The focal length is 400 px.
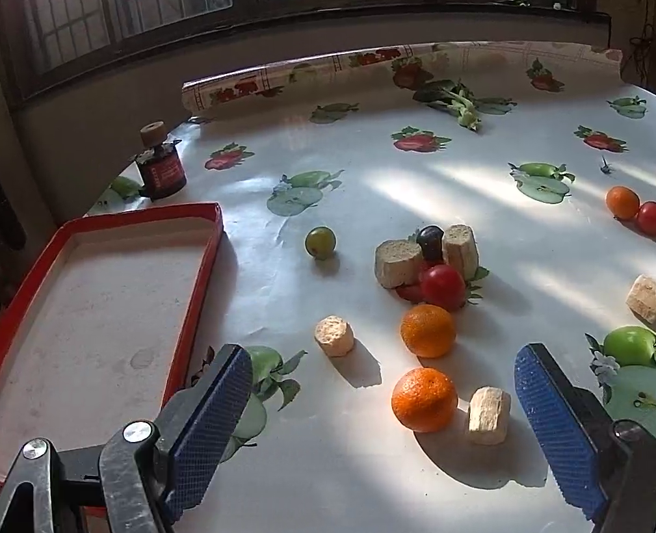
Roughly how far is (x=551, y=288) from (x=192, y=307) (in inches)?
10.68

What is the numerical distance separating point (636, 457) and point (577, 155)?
47.8 cm

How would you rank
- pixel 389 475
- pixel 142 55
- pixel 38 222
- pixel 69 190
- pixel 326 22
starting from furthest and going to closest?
pixel 69 190
pixel 38 222
pixel 142 55
pixel 326 22
pixel 389 475

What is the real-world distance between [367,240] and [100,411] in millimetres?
265

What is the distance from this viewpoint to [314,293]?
0.32 m

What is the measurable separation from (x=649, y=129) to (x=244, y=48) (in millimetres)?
1372

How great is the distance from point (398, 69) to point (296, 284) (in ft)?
1.72

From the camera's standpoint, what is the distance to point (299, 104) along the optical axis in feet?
2.27

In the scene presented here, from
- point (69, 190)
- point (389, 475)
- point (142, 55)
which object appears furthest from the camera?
point (69, 190)

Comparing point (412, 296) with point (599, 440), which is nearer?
point (599, 440)

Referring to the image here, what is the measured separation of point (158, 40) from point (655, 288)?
1847mm

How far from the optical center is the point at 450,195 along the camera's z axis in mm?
390

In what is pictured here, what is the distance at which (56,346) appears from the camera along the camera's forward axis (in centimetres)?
29.6

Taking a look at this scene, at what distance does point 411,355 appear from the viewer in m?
0.25

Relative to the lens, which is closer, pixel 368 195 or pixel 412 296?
pixel 412 296

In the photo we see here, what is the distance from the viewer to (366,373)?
0.25 m

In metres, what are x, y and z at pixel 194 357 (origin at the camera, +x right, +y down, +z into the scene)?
(-0.100, 0.068, 0.282)

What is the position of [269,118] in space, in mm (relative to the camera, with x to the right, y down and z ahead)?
(-106, -253, 657)

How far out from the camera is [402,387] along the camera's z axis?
207 millimetres

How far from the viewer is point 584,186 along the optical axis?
0.37m

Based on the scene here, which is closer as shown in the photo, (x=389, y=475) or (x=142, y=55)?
(x=389, y=475)

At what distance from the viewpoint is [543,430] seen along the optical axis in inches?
3.42

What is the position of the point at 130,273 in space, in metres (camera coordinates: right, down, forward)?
(-0.196, 0.009, 0.363)
